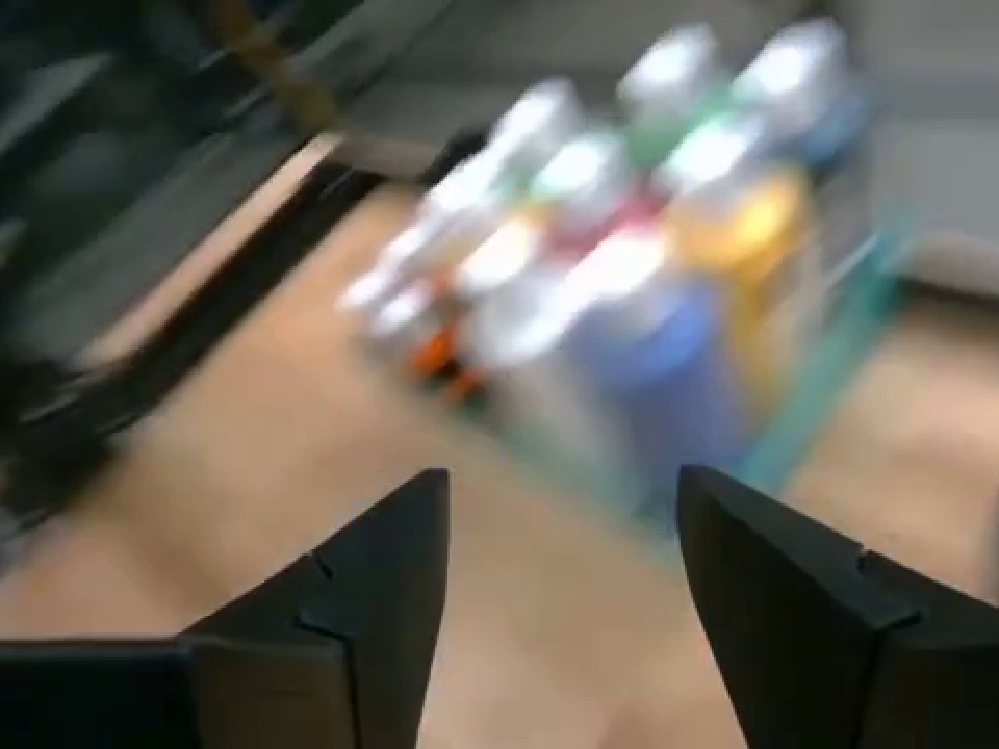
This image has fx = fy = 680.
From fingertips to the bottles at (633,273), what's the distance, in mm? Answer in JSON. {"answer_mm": 117}
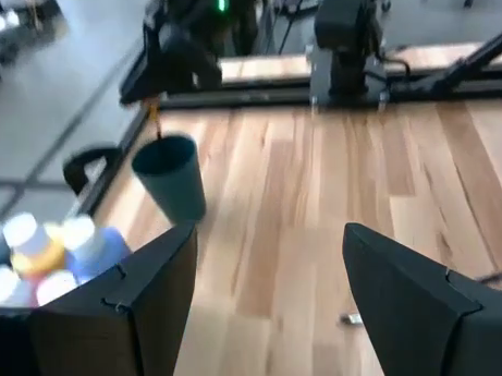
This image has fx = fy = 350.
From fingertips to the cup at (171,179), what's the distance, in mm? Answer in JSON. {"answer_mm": 303}
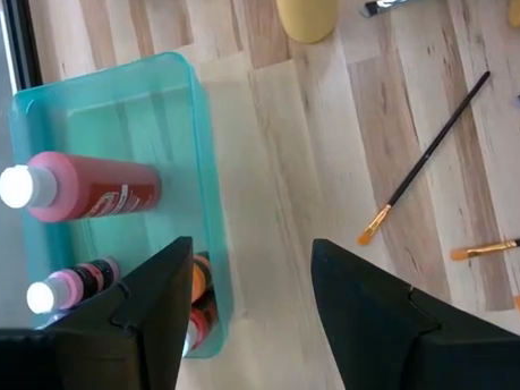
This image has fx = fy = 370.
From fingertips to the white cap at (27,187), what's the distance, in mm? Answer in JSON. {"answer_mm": 175}
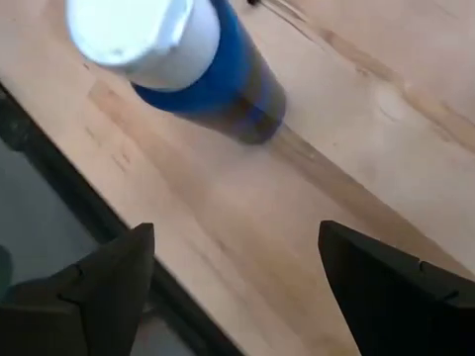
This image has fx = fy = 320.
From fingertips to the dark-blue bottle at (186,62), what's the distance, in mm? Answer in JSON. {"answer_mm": 61}
